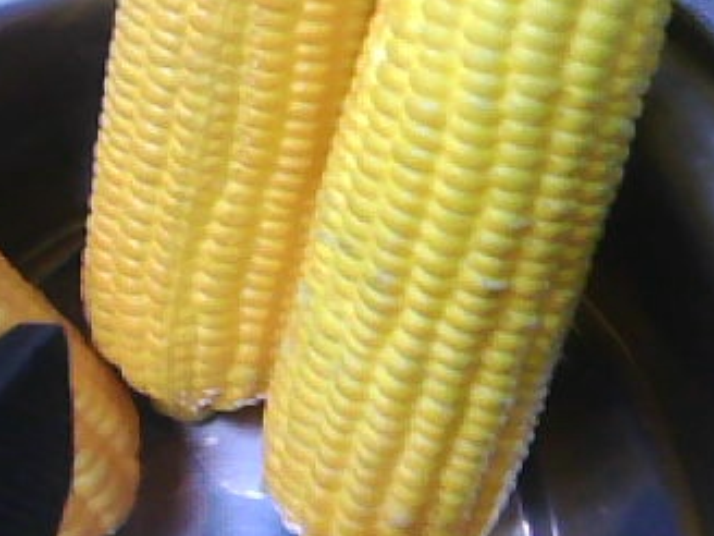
how far apart point (x=373, y=467) and point (x=584, y=35)
Use cm. A rough figure will do.
8
What distance is point (x=373, y=467) from the camera at in cm? A rough figure will do.
19
Camera distance of point (x=617, y=86) in cm? A rough figure will do.
16
Tell me the distance from the viewpoint to point (x=584, y=35). Use cm. A rough figure will do.
15
From this vantage point, how far off is point (x=247, y=386) in cm? A rough figure will do.
23
From the camera, how far is point (x=377, y=264) in cm? A rough figure will do.
18
Is point (x=686, y=94) located more distant from the camera compared to point (x=40, y=40)?
Nope.
If you stretched a string from point (x=377, y=264) straight to point (x=247, y=386), how long would it be in cm? A rough figure will do.
6
